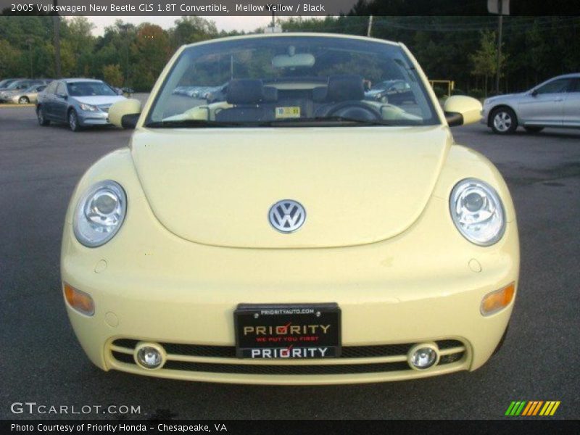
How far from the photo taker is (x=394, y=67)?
385cm

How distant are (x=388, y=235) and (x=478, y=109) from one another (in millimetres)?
1913

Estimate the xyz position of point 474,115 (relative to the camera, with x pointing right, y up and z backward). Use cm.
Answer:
(113, 62, -400)

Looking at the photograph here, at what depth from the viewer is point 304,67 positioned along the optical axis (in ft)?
13.0

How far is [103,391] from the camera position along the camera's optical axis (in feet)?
8.95

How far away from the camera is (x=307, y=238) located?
238 centimetres

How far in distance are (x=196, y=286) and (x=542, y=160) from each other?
30.4ft

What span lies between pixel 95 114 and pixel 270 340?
16286 mm

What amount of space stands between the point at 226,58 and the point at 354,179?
170 cm

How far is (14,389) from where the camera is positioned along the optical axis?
9.02 feet

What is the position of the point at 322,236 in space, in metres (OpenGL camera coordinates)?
(0.12, -0.07, -2.38)

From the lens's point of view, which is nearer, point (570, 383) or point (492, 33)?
point (570, 383)

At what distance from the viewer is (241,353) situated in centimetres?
228

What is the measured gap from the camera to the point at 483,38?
47.8 m

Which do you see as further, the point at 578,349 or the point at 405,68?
the point at 405,68

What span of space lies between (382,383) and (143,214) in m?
1.23

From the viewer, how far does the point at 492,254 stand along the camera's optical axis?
95.1 inches

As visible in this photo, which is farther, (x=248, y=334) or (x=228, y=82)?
(x=228, y=82)

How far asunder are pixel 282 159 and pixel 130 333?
35.9 inches

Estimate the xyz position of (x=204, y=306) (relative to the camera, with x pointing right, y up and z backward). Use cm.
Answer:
(-29, -30, -223)

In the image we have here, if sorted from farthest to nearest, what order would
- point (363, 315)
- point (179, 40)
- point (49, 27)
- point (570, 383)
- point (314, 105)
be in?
point (49, 27)
point (179, 40)
point (314, 105)
point (570, 383)
point (363, 315)

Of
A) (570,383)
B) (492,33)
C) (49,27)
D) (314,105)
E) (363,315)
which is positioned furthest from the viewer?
(49,27)

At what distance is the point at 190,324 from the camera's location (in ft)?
7.38
